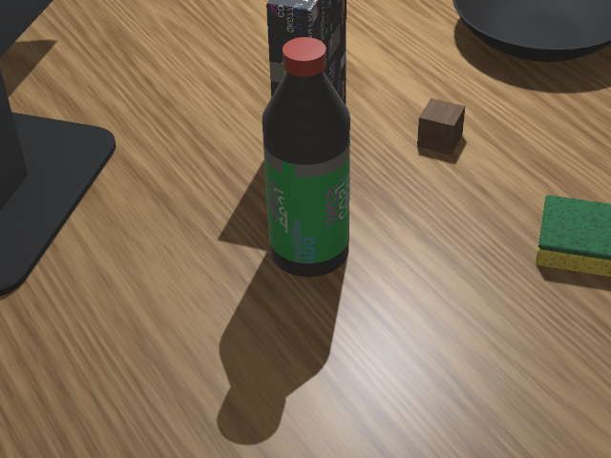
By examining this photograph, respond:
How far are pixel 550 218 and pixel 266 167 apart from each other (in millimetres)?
234

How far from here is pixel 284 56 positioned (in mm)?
707

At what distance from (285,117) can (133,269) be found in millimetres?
194

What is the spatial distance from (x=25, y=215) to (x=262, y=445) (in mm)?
307

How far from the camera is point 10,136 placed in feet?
2.826

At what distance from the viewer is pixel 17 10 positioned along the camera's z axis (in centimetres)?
88.8

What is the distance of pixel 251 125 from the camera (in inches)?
37.99

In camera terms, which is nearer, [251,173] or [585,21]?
[251,173]

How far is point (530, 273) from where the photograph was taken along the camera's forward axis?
2.665 ft

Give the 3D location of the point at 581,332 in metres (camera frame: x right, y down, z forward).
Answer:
(0.205, 0.077, 0.765)

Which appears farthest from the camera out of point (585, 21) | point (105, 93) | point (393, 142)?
point (585, 21)

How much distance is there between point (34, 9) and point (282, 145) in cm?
31.9

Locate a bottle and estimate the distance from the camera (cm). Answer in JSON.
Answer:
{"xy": [306, 165], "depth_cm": 73.9}

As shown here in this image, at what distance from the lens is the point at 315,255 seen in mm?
799

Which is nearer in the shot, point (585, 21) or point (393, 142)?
point (393, 142)

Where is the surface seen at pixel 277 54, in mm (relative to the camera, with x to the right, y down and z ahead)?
(-23, -141, 838)

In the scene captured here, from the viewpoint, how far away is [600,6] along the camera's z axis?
1.072 meters

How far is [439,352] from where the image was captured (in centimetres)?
75.4
